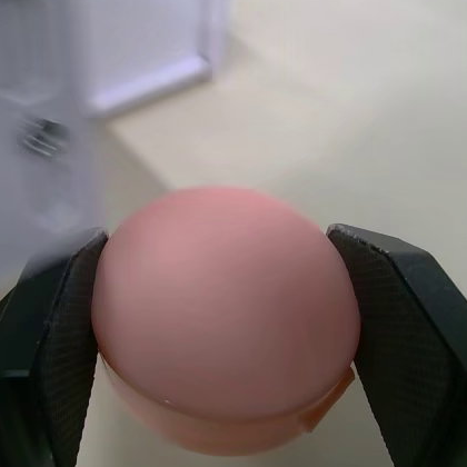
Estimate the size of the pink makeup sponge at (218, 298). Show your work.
Physical size ≈ 5.2 cm
Opposite edges: (177, 191), (275, 447)
Size in the image = sqrt((275 - 177)^2 + (447 - 191)^2) = 274 px
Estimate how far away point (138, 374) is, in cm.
7.0
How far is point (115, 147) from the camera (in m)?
0.178
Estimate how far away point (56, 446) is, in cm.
6.3
